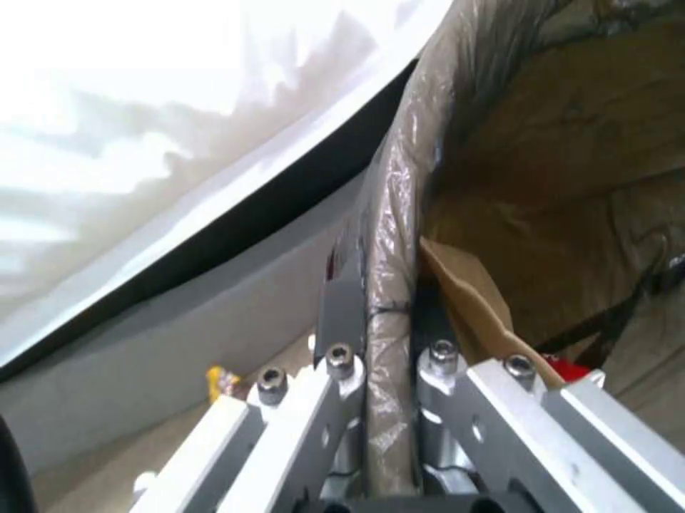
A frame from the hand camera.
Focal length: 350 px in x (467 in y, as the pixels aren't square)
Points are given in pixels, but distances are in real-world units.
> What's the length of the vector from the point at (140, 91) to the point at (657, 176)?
Approximately 17.6 inches.
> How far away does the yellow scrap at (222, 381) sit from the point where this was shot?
Around 21.9 inches.
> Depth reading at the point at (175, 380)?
Its depth is about 23.0 inches.
